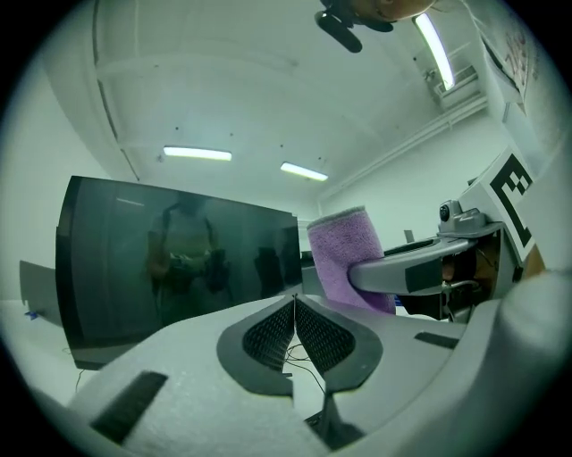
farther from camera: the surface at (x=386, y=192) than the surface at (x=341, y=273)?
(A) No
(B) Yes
B
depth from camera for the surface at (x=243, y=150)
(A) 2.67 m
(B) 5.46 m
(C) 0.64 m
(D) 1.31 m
A
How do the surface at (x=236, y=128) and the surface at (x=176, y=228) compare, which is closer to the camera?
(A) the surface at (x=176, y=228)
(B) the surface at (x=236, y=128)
A
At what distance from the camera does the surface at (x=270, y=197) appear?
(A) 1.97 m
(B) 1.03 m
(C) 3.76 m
C
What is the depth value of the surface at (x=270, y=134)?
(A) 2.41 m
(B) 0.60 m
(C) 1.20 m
A
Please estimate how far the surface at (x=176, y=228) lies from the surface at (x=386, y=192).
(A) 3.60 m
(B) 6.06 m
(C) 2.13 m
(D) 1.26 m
A
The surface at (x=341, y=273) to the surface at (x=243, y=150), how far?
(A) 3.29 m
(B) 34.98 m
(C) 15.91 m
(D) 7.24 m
A
